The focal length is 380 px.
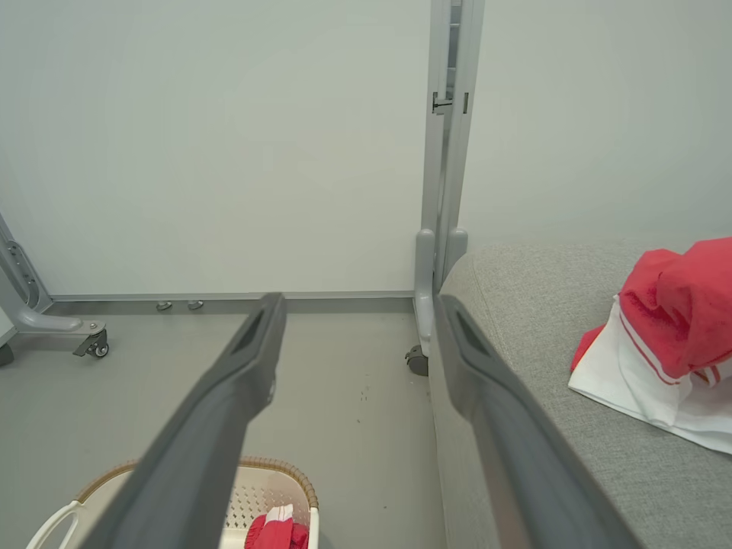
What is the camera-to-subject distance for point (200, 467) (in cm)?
6.1

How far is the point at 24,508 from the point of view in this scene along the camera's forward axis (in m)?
0.544

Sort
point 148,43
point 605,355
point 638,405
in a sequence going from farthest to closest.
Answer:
point 148,43
point 605,355
point 638,405

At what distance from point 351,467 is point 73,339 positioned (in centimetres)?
75.0

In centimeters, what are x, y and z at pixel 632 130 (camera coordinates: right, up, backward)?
(48.6, 26.2, -69.3)

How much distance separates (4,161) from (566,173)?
3.777 feet

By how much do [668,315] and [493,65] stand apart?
543 mm

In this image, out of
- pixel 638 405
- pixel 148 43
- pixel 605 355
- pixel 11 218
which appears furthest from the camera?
pixel 11 218

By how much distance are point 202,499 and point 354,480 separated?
0.600 meters

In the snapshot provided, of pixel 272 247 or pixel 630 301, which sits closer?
pixel 630 301

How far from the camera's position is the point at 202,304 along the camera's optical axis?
981mm

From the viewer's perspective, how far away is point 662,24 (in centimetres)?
60.4

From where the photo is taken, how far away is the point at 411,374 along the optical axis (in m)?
0.768

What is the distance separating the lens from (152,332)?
899 mm

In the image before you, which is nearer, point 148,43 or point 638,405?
point 638,405

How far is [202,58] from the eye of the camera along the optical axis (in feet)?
2.079

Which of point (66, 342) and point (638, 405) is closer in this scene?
point (638, 405)

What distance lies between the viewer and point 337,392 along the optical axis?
73.4 cm

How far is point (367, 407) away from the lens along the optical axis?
70.2 cm

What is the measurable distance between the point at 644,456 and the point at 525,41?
2.083ft

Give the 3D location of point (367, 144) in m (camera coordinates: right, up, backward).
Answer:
(0.002, 0.249, -0.715)

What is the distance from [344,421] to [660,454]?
20.13 inches

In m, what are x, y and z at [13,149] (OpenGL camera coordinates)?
(-0.730, 0.260, -0.708)
